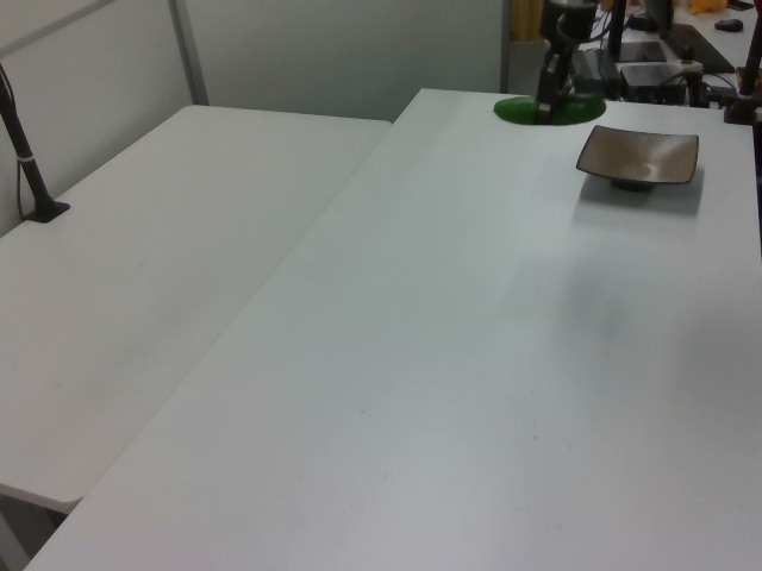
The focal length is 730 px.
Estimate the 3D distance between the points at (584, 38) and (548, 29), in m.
0.051
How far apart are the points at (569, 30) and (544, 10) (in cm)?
4.7
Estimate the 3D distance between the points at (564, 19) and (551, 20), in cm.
1.8
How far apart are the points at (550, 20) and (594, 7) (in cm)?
6.8
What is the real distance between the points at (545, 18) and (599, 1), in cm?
7.3
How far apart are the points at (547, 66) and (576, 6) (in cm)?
8.9
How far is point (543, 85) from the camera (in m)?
1.029
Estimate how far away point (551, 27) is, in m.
1.006
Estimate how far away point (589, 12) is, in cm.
99.3
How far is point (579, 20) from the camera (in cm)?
98.9
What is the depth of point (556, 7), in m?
1.000
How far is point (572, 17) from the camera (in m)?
0.986
